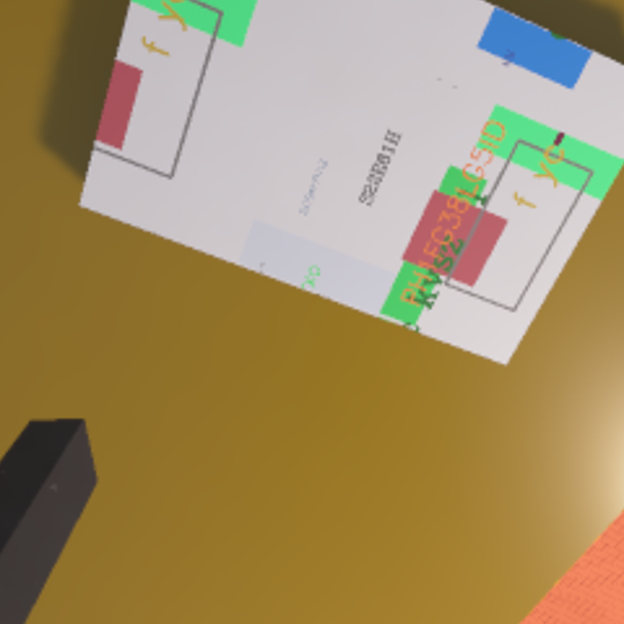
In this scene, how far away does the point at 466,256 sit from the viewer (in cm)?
35.0

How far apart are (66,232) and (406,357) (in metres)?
0.198

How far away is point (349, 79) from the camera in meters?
0.316

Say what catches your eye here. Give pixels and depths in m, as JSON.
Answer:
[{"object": "book", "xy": [352, 120], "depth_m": 0.324}]

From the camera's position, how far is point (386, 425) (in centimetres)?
42.8

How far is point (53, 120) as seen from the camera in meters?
0.360

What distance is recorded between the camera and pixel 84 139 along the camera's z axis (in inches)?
14.28

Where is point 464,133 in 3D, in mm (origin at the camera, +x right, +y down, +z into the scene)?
(72, -84, 322)

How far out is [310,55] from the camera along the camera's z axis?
0.313 metres

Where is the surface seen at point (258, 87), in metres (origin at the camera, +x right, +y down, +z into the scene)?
(-0.023, -0.103, 0.321)

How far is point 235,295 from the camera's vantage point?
0.396m

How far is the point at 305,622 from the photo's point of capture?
512 millimetres
